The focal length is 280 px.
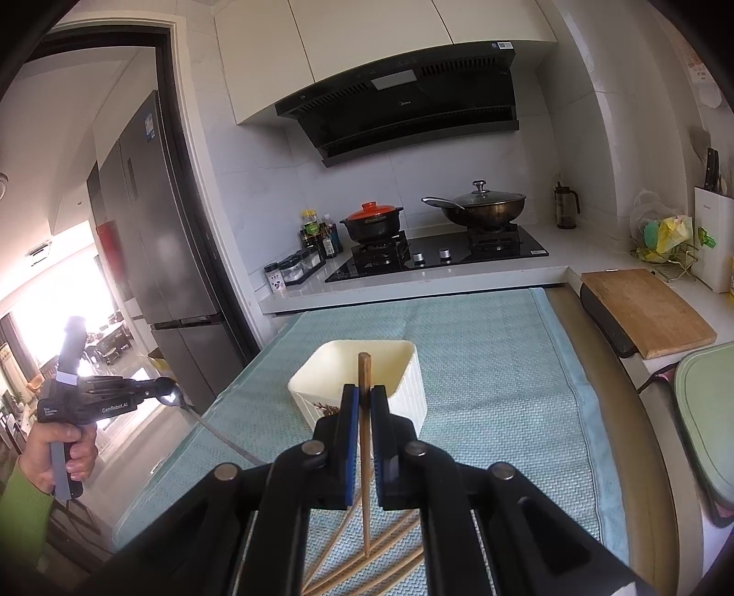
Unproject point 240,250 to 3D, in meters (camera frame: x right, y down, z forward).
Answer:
(-0.444, -0.244, 0.934)

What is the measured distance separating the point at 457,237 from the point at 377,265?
1.228ft

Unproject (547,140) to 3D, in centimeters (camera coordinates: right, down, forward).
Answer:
(81.0, -77.5, 85.2)

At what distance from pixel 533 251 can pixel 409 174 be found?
2.259ft

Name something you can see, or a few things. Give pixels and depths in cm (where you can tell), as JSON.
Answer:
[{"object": "wooden chopstick", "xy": [365, 459]}, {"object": "green board", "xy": [707, 413]}, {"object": "holder", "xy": [394, 366], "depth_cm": 42.0}]

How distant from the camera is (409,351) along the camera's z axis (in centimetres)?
39.3

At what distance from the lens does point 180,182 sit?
775mm

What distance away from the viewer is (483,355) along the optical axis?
51.0cm

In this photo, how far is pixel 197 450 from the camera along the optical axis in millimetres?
456

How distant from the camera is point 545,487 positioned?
0.796 ft

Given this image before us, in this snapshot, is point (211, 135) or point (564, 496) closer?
point (564, 496)

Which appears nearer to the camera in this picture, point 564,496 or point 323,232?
point 564,496

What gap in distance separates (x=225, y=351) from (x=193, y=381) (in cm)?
56.1

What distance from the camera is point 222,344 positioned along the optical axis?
3.679 feet

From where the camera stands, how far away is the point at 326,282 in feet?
3.251

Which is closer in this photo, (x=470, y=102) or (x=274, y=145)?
(x=470, y=102)

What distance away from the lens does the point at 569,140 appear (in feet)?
2.298

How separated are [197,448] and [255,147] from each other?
114.6 centimetres
